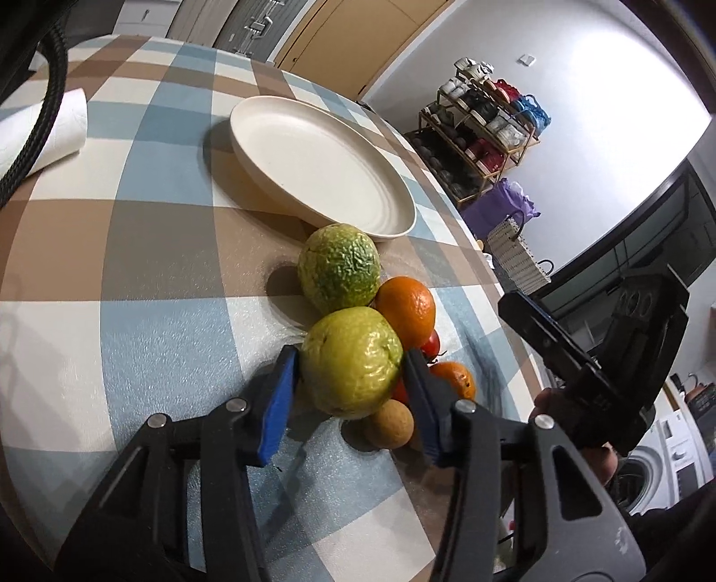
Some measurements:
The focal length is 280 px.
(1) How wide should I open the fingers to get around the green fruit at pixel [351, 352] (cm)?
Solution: I'd estimate 4 cm.
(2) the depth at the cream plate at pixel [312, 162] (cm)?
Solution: About 24 cm.
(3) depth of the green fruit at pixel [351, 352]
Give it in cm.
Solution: The green fruit at pixel [351, 352] sits about 10 cm away.
